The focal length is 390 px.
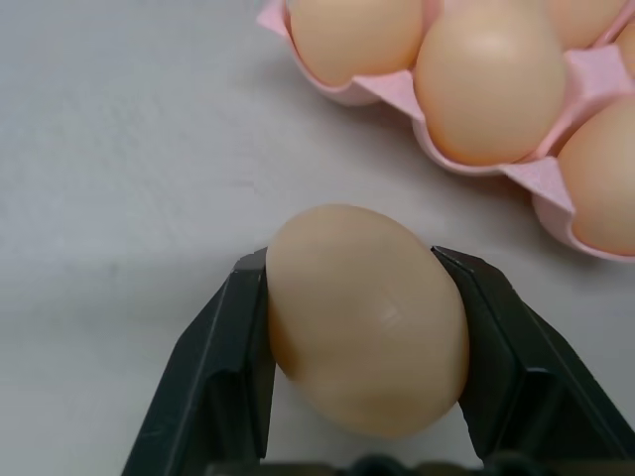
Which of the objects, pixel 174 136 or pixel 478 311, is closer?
pixel 478 311

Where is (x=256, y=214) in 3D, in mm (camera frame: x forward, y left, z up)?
(127, 19, 8)

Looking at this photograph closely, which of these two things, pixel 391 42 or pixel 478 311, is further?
pixel 391 42

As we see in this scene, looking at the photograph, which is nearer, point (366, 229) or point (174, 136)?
point (366, 229)

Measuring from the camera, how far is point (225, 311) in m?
0.071

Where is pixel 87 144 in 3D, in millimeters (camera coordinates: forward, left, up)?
(133, 79, 33)

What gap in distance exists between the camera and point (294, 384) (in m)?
0.079

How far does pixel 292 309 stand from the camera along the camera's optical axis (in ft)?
0.248

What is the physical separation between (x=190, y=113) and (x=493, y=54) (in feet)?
0.327

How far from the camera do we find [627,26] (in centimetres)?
12.3

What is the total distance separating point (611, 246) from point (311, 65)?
0.337ft

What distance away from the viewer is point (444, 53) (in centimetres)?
10.6

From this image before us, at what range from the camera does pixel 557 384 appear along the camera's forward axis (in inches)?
2.42

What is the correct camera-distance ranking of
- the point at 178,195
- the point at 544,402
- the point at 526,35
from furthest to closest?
the point at 178,195 > the point at 526,35 > the point at 544,402

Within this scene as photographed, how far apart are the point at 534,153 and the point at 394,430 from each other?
0.088 metres

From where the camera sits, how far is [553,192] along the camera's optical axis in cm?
10.9

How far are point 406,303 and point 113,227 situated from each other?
9.6 cm

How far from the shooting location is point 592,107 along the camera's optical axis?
0.370 ft

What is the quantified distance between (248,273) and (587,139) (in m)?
0.101

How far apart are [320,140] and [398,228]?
0.216ft

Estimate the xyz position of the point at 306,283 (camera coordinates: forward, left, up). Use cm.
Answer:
(7.5, 0.2, -0.8)

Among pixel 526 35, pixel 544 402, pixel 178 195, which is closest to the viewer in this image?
pixel 544 402

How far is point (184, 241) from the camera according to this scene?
4.81 inches
